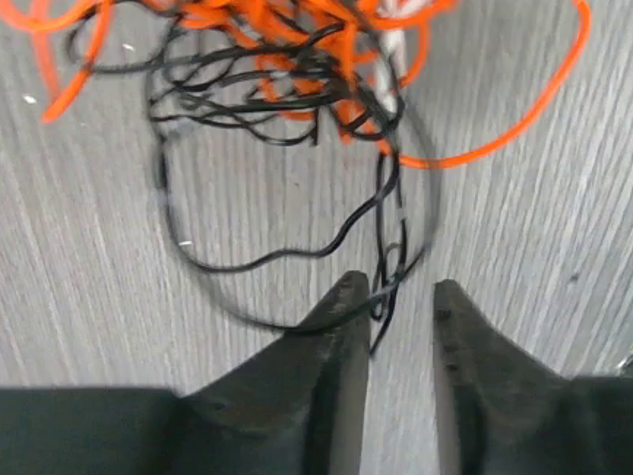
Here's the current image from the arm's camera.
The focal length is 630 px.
the surface at column 110, row 165/the surface at column 478, row 72 farther from lens ... surface at column 110, row 165
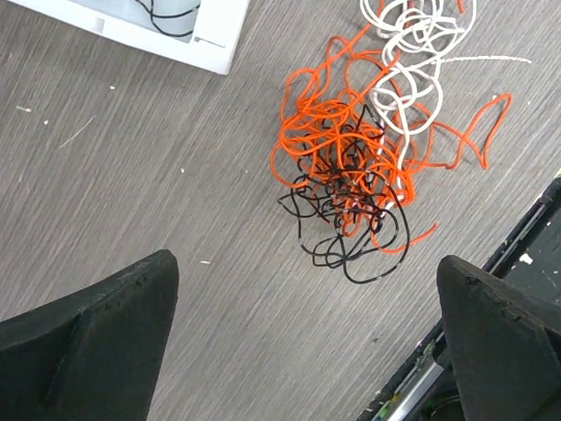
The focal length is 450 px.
the surface at column 65, row 371/the surface at column 402, row 140 farther from lens ... surface at column 402, row 140
